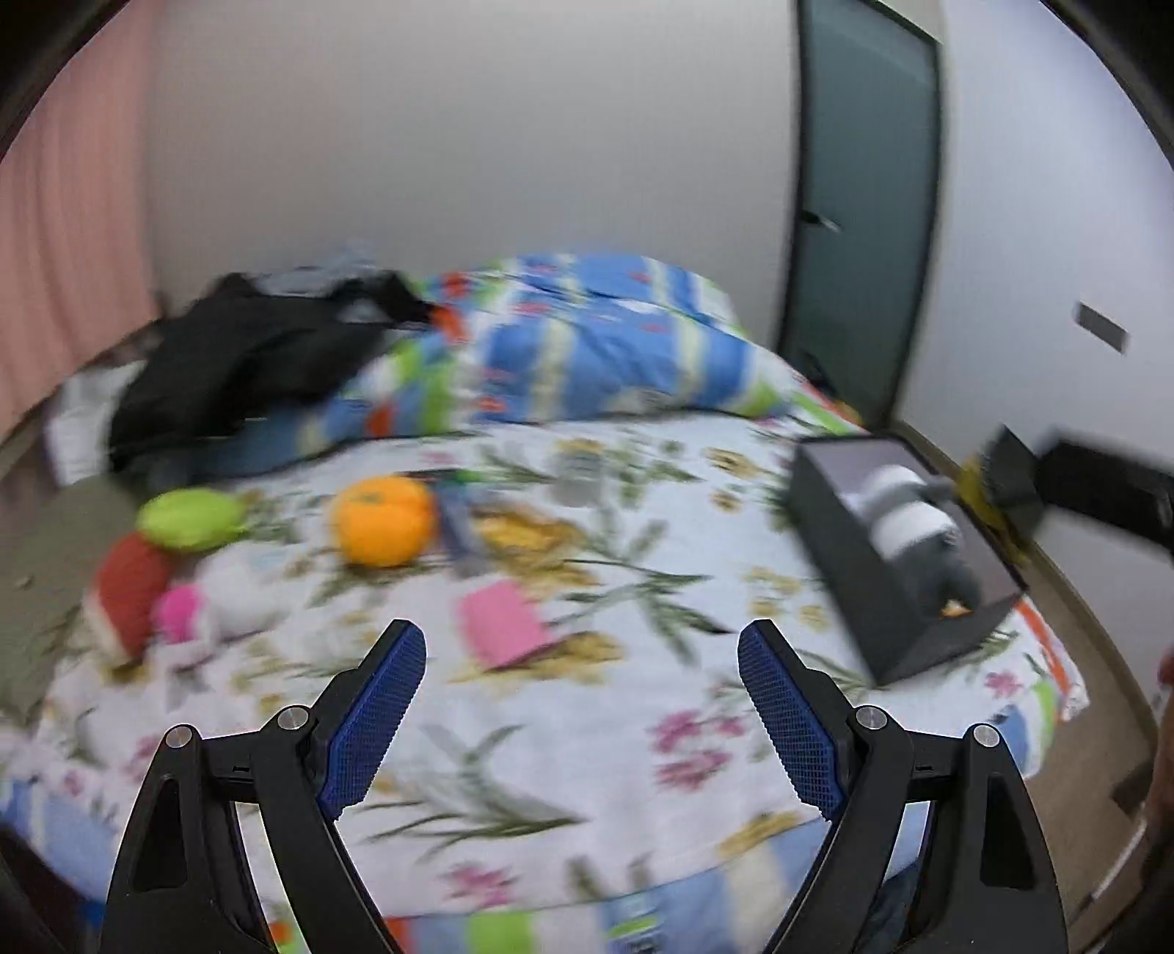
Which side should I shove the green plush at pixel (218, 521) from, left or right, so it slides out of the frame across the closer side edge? Right
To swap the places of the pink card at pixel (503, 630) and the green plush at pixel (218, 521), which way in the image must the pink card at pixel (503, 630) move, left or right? Left
